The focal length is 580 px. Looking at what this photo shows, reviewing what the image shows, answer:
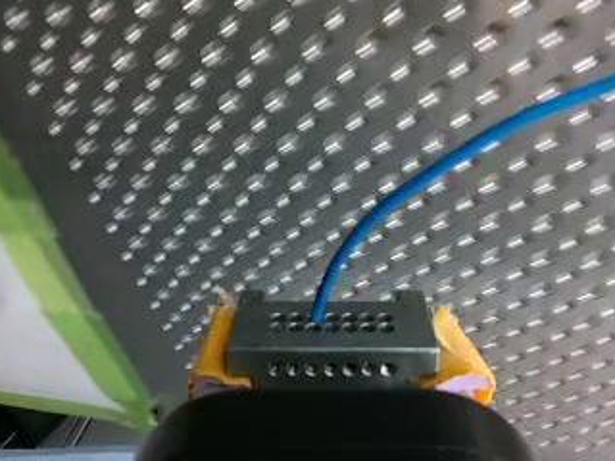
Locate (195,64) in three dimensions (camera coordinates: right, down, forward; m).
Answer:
(-0.043, -0.064, 0.226)

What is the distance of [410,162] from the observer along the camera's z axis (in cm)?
22.9

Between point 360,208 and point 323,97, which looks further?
point 360,208

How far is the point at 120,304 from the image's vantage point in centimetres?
35.2

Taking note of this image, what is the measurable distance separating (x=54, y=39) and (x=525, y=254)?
21.2 cm

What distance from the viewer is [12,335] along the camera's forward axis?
1.368ft

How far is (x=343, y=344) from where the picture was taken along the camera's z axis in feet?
0.364

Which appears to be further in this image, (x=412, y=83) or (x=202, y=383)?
(x=412, y=83)

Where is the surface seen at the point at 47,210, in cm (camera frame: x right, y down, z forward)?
(-13.7, -1.0, 30.9)

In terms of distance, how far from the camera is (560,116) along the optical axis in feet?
0.658

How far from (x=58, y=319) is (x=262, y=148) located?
0.218 metres

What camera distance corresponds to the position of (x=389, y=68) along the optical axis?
206 millimetres

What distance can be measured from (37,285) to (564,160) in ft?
1.001

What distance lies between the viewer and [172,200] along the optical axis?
28.1 centimetres

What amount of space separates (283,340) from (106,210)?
21.1 centimetres

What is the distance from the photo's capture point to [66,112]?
26.0 centimetres

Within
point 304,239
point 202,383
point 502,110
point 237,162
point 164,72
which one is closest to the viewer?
point 202,383

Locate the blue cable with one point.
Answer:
(448, 164)
